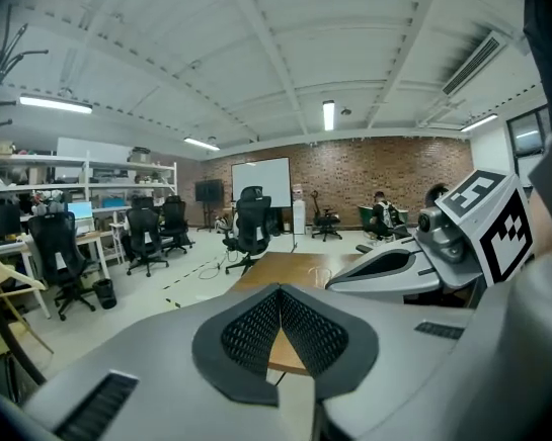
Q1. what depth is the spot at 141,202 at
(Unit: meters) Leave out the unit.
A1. 1.750

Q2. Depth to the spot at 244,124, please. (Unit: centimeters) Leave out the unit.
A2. 338.5

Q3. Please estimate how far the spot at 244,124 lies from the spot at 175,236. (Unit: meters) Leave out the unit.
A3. 3.078

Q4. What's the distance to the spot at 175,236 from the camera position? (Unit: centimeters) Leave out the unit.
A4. 280.9

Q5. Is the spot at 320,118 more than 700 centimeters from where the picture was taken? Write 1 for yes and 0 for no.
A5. 0

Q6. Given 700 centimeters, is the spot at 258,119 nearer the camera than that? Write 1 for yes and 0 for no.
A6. 1

